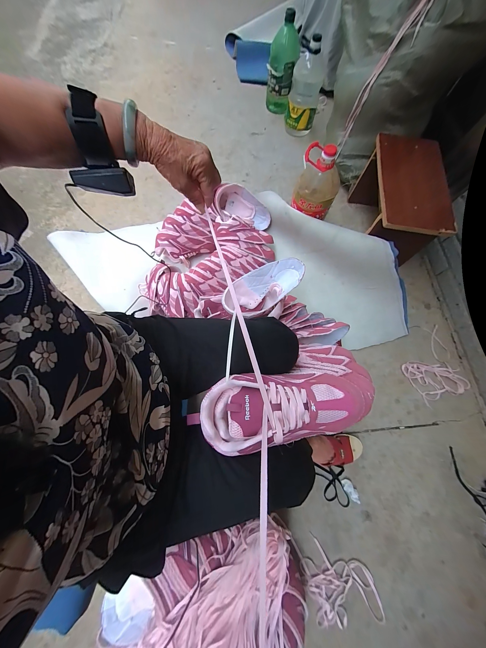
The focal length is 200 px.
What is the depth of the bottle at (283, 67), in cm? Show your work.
Endpoints: (291, 7), (275, 114)
Physical size ≈ 61.4 cm
Size in pixels = √((291 - 275)² + (114 - 7)²) = 108 px
Distance = focal length × physical size / size in pixels = 200 × 61.4 / 108 = 113.7 cm
